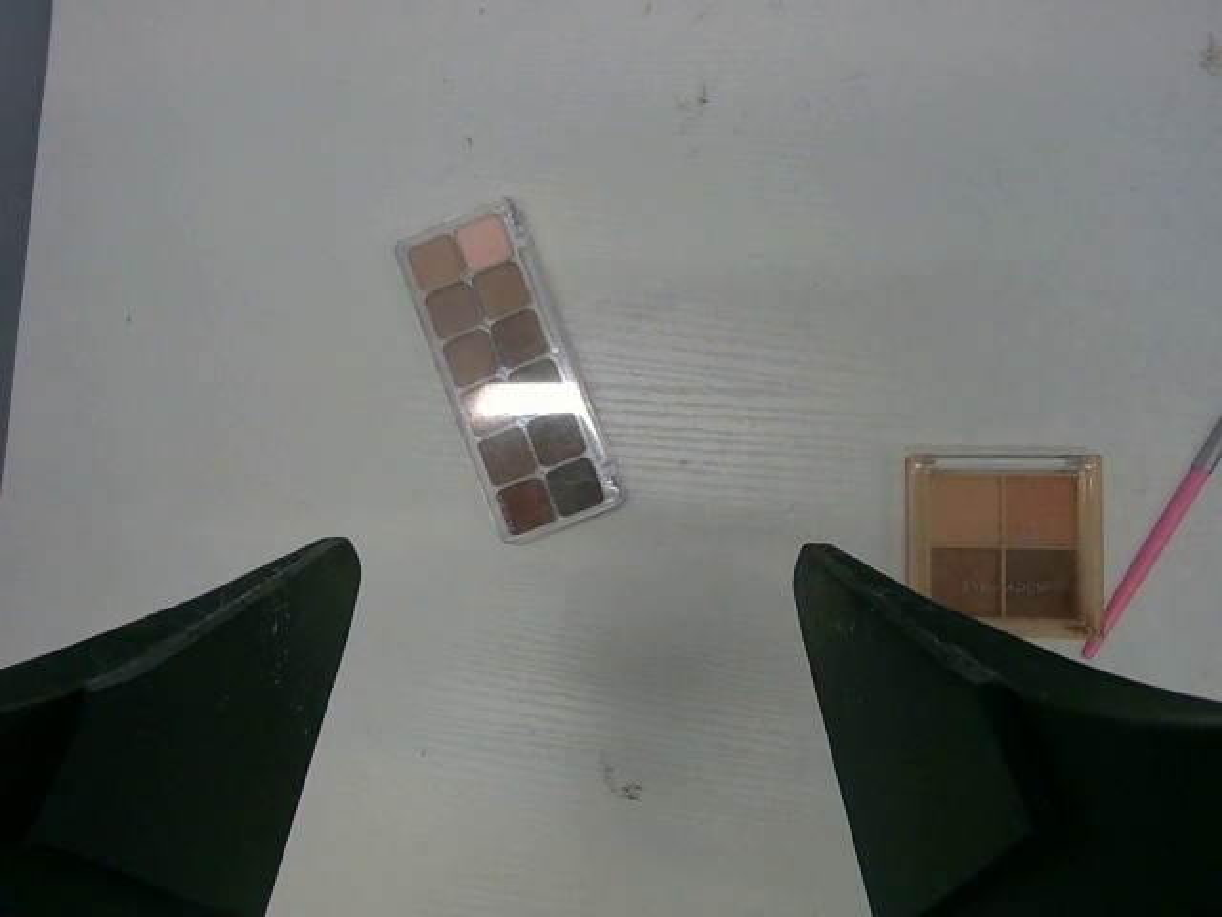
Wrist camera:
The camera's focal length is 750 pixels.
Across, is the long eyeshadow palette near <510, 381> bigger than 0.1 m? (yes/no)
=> no
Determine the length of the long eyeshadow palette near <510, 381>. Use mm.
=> 130
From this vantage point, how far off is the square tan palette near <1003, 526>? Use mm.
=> 272
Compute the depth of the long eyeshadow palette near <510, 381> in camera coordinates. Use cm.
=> 29.5
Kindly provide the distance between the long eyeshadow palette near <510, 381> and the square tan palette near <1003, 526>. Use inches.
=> 7.6
